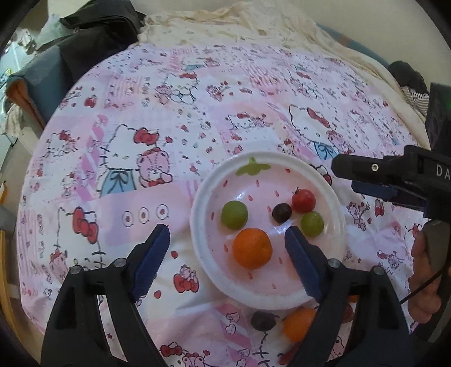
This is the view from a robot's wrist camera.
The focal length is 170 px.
If the image centre were the origin and the x-axis pointed left, would the red cherry tomato at x=303, y=200's x value be negative or positive?

negative

Would a coin placed midway between the green grape at x=234, y=214 and the red cherry tomato at x=303, y=200 be on the right of the red cherry tomato at x=303, y=200 in the photo?

no

